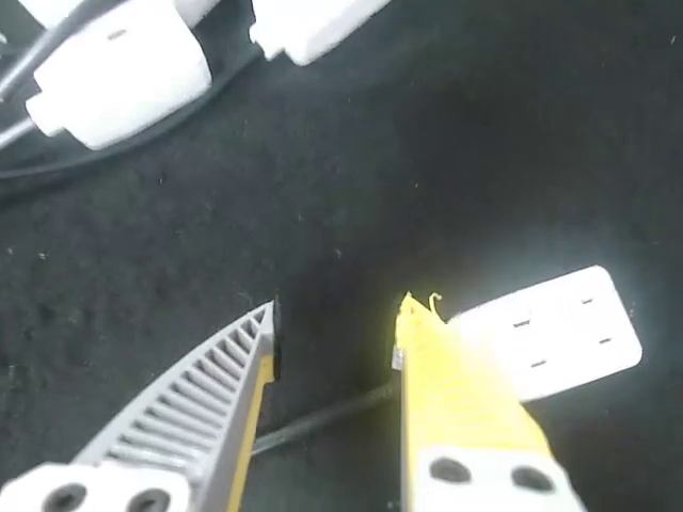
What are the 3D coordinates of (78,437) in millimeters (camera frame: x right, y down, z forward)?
(-74, 56, 144)

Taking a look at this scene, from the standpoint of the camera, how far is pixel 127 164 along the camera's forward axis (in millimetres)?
169

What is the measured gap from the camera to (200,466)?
7.6 centimetres

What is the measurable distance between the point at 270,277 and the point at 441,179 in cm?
7.0

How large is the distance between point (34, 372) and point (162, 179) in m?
0.072

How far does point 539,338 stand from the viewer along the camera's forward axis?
0.153 meters

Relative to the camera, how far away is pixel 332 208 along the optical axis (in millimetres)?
168

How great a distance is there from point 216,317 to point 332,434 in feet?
0.169

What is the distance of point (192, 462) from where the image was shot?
7.7 centimetres

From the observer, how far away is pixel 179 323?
0.155 meters

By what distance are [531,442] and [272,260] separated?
0.333 ft

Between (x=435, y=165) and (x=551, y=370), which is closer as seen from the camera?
(x=551, y=370)

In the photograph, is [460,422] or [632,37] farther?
[632,37]

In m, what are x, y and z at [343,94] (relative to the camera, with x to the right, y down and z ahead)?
(0.005, -0.057, 0.180)

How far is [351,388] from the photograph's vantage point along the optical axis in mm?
153

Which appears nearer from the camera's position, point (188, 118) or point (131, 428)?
point (131, 428)

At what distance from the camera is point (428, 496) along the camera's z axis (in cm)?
6.8
